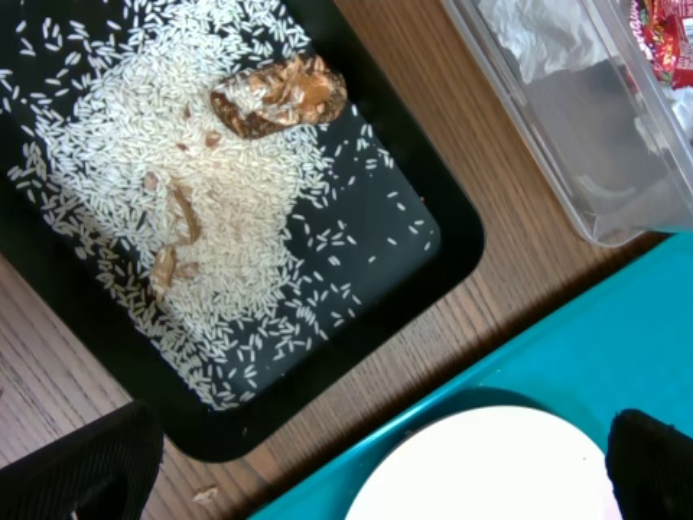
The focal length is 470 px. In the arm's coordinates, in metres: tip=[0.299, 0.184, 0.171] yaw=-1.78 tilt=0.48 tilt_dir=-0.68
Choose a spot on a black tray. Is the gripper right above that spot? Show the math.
Black tray: at (217, 435)
Spot straight below the gripper: (315, 311)
Offset right in the picture ≈ -0.051 m
Offset up in the picture ≈ -0.061 m
Picture right, in the arm's axes = (cos(yaw), sin(yaw)) = (cos(-1.78), sin(-1.78)) = (-0.208, -0.978)
Picture up, in the arm's axes = (-sin(yaw), cos(yaw)) = (0.978, -0.208)
Move = offset right · picture right + offset up · picture up = -0.051 · (-0.208, -0.978) + (-0.061) · (0.978, -0.208) = (-0.049, 0.063) m
Goal = tip + move = (0.299, 0.184) + (-0.049, 0.063) = (0.250, 0.247) m
Distance to move = √((-0.049)² + 0.063²) = 0.080 m
Lined up (within 0.02 m)? 0.080 ≥ 0.02, so no
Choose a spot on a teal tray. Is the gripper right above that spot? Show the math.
Teal tray: at (663, 345)
Spot straight below the gripper: (315, 311)
Offset right in the picture ≈ 0.235 m
Offset up in the picture ≈ -0.029 m
Picture right, in the arm's axes = (cos(yaw), sin(yaw)) = (cos(-1.78), sin(-1.78)) = (-0.208, -0.978)
Picture up, in the arm's axes = (-sin(yaw), cos(yaw)) = (0.978, -0.208)
Move = offset right · picture right + offset up · picture up = 0.235 · (-0.208, -0.978) + (-0.029) · (0.978, -0.208) = (-0.077, -0.224) m
Goal = tip + move = (0.299, 0.184) + (-0.077, -0.224) = (0.222, -0.040) m
Distance to move = √((-0.077)² + (-0.224)²) = 0.237 m
Lined up (within 0.02 m)? 0.237 ≥ 0.02, so no
